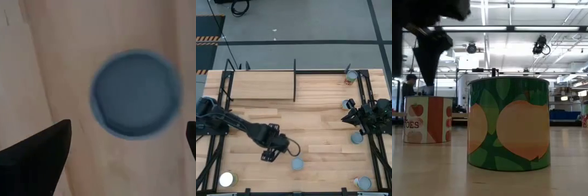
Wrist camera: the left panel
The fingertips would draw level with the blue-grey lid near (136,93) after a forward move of 3.0 inches.
